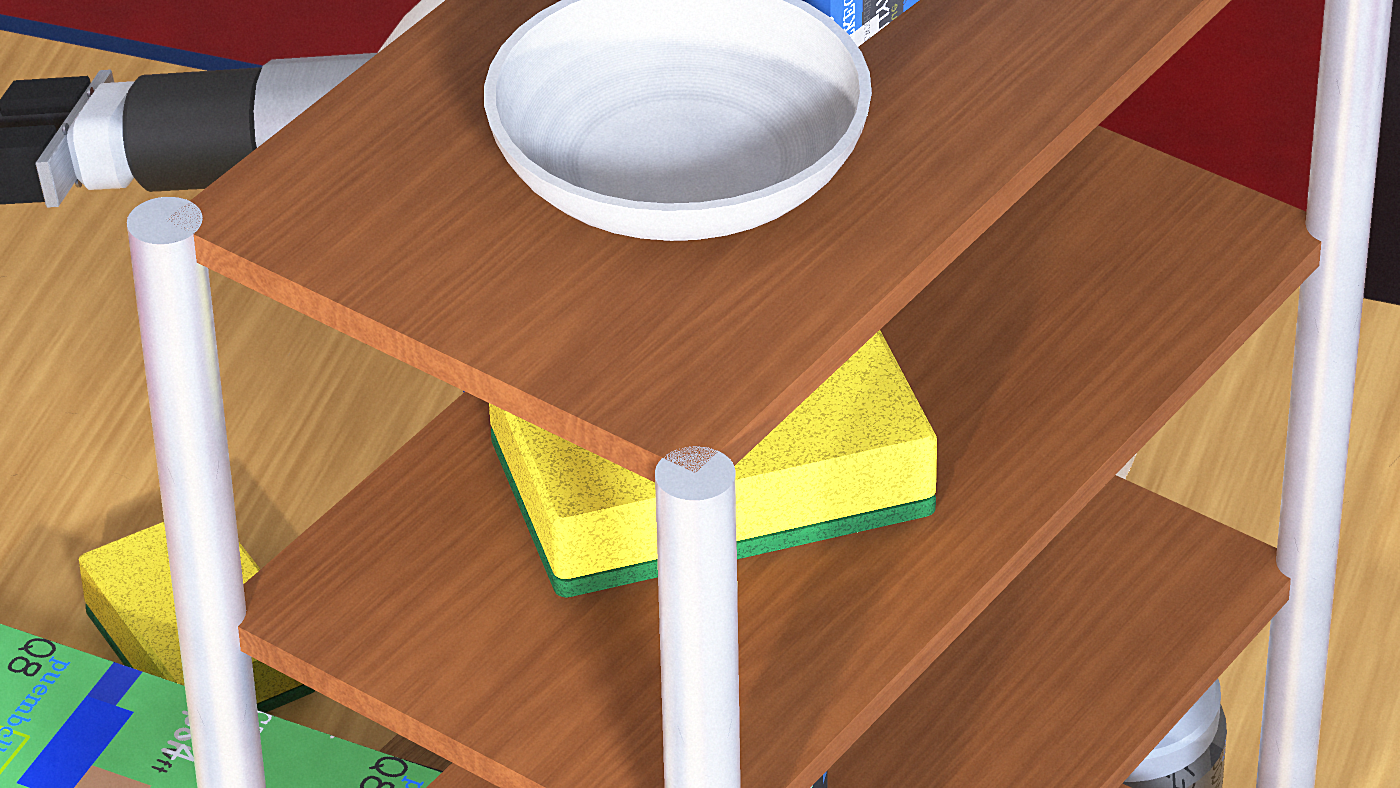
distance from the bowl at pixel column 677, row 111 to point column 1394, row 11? roughly 1.80 m
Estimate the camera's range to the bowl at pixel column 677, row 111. roughly 1.23 m
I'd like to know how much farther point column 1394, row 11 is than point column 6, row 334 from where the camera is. roughly 0.91 m
